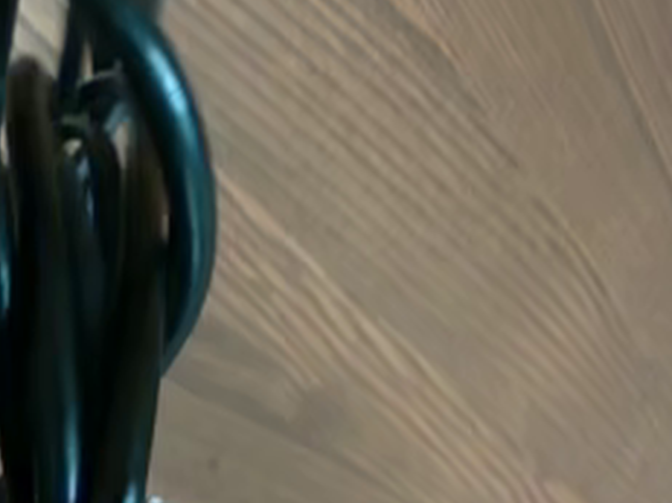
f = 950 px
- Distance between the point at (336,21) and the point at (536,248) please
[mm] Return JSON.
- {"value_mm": 240}
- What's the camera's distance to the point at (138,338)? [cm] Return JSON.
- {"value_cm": 9.4}
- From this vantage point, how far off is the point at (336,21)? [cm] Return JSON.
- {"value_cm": 43.0}
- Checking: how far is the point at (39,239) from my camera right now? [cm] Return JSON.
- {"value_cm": 9.2}
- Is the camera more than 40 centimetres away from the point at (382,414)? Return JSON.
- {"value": true}
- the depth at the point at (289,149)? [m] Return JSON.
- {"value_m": 0.437}
